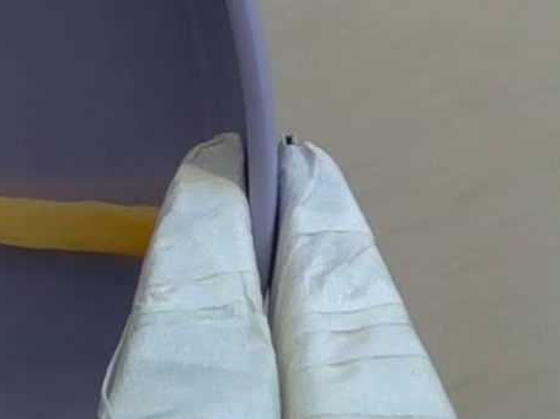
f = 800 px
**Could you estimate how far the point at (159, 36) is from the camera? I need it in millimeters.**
152 mm

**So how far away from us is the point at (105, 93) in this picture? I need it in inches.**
6.3 in

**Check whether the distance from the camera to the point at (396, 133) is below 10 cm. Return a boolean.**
false

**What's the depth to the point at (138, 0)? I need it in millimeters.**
152 mm

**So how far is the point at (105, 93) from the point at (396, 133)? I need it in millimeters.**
110 mm

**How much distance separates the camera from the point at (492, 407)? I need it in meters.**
0.259 m

